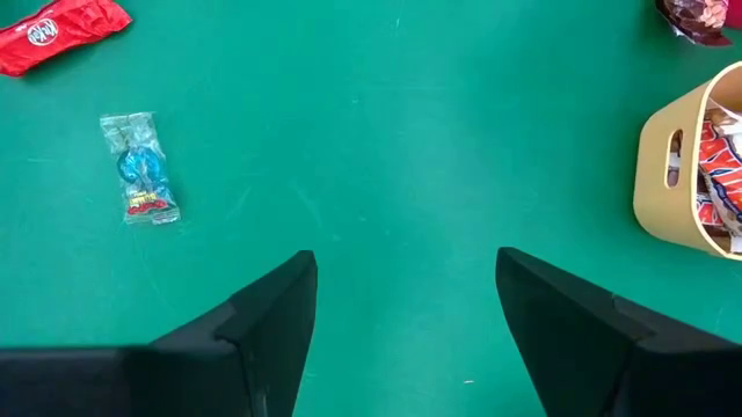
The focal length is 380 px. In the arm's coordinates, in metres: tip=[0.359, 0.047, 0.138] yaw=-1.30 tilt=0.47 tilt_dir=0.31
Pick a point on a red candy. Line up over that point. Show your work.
Red candy: at (73, 22)
Spot straight below the gripper: (389, 259)
Gap right in the image ≈ -0.202 m
Gap up in the image ≈ 0.148 m
Image right, in the arm's axes = (cos(yaw), sin(yaw)) = (cos(-1.30), sin(-1.30)) = (0.267, -0.964)
Image up, in the arm's axes = (-sin(yaw), cos(yaw)) = (0.964, 0.267)
Move = gap right · image right + gap up · image up = -0.202 · (0.267, -0.964) + 0.148 · (0.964, 0.267) = (0.089, 0.234) m
Goal = tip + move = (0.359, 0.047) + (0.089, 0.234) = (0.448, 0.281) m
Distance to move = √(0.089² + 0.234²) = 0.250 m
Lined up already (within 0.02 m)? 0.250 ≥ 0.02, so no
